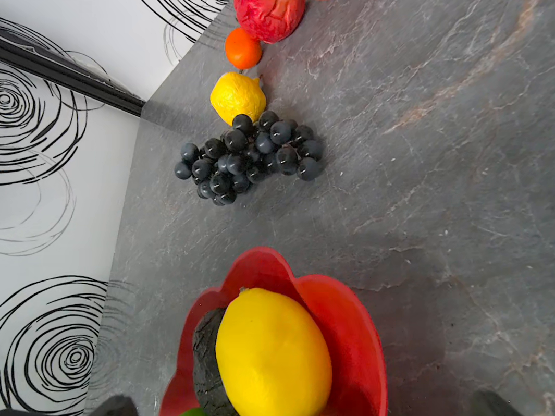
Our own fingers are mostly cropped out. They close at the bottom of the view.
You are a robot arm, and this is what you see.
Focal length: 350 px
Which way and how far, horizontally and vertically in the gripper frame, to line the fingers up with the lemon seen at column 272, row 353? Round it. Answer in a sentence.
The sideways and vertical offset from the gripper's axis to the lemon seen at column 272, row 353 is 2 cm left and 7 cm down.
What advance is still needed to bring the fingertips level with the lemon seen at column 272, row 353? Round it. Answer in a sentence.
Measured along the approach axis, the fingertips are short of the lemon seen at column 272, row 353 by 8 cm.
